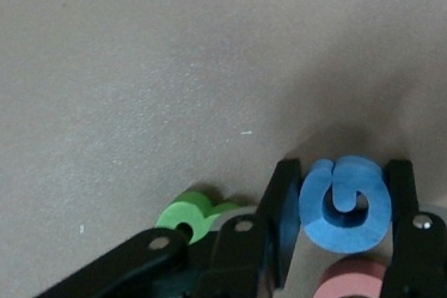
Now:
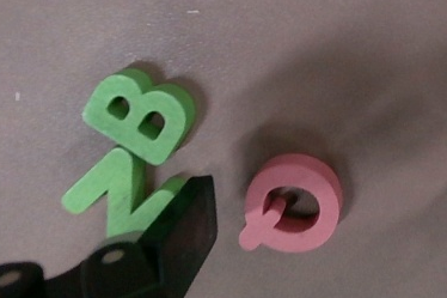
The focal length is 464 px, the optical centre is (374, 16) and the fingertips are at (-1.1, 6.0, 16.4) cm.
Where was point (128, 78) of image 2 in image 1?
[189, 204]
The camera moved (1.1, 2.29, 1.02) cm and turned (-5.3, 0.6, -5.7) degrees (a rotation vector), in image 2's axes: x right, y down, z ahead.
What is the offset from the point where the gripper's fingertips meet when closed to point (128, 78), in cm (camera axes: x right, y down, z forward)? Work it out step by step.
In image 1: (189, 204)
Lens distortion: small
Without the rotation = (189, 204) rotated by (5.3, -0.6, 5.7) degrees = (174, 138)
Disparity in y = 138 - 78 = 60 px
Pixels from centre = 138 - 16 = 122 px
Depth = (focal length · move down - pixels from centre · move ahead) / disparity = (464 · 2.29 - 122 · 1.02) / 60 = (1062.56 - 124.44) / 60 = 938.12 / 60 = 15.6 cm
Right of the camera = (x - centre x) · depth / focal length = (128 - 374) · 15.6 / 464 = -8.3 cm
Down from the camera = (y - centre y) · depth / focal length = (78 - 16) · 15.6 / 464 = 2.1 cm
From the fingertips = (right, down, depth) - fingertips = (-8.3, 2.1, 15.6) - (-1.1, 6.0, 16.4) = (-7.2, -3.9, -0.8) cm
Would the fingertips close on that exact spot? no
